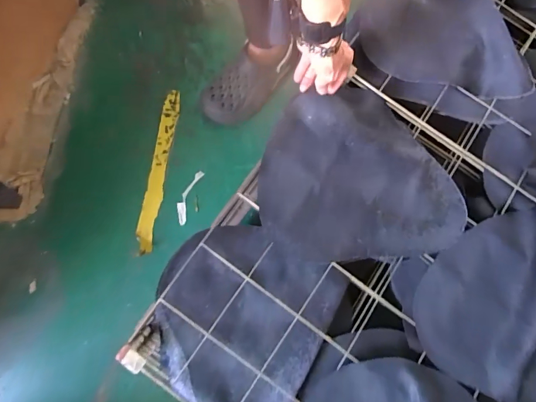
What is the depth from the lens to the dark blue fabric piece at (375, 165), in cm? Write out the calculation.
Edge pixels: (257, 199), (464, 200)
Physical span parallel to the image plane ≈ 35.8 cm
Span in pixels = √((464 − 257)² + (200 − 199)²) = 207 px
Focal length ≈ 390 px
Depth = focal length × physical span / span in pixels = 390 × 35.8 / 207 = 67.4 cm
